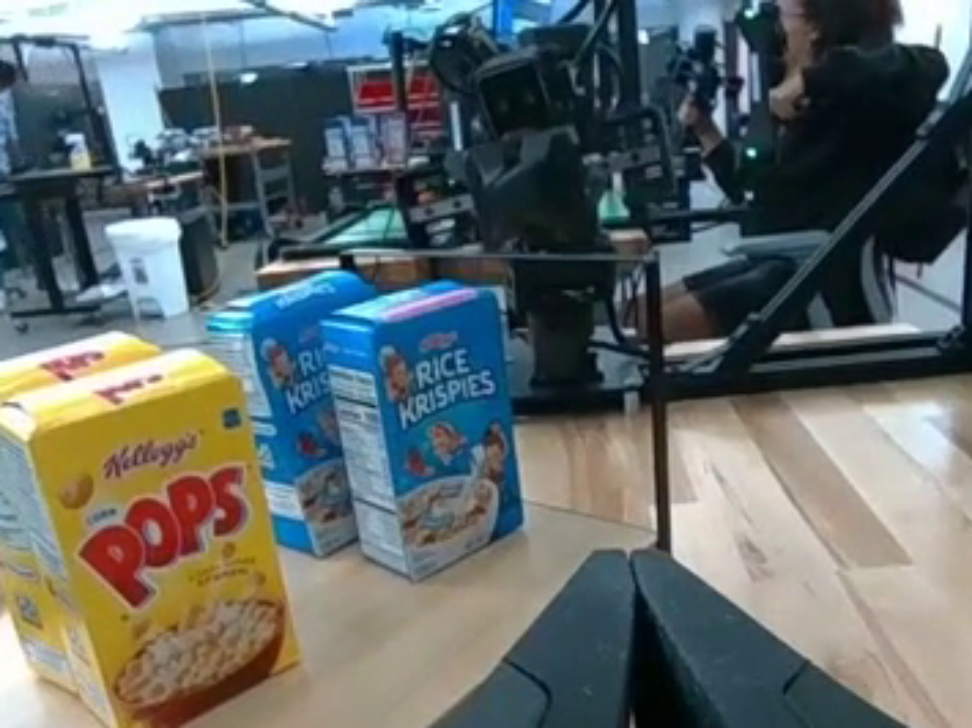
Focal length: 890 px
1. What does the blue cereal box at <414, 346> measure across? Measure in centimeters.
about 7.9 centimeters
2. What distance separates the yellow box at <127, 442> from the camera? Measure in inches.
about 11.7 inches
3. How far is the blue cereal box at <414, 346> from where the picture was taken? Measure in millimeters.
about 388 millimeters
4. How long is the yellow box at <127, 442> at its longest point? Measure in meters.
about 0.130 meters
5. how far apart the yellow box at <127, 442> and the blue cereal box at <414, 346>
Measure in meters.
about 0.129 meters
